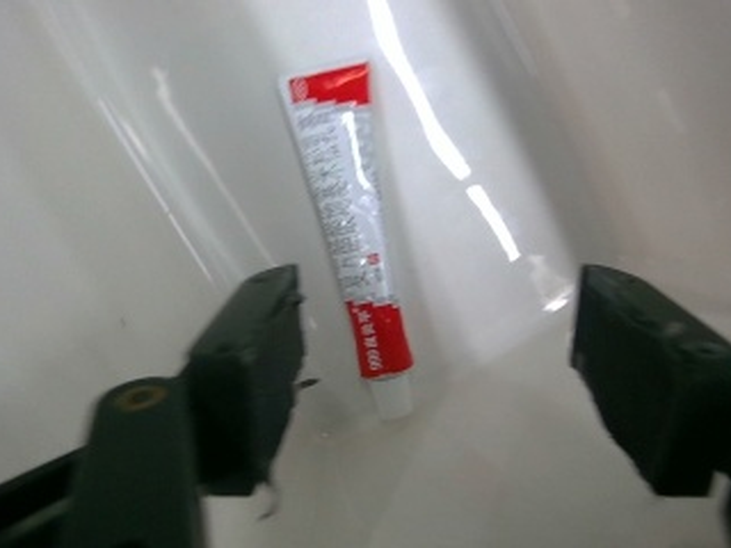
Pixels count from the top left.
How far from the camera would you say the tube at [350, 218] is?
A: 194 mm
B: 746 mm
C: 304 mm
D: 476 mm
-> A
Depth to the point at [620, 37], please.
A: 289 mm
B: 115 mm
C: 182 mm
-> C
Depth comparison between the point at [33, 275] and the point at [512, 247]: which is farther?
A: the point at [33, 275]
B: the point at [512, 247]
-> B
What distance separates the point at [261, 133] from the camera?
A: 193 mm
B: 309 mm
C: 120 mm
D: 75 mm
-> A
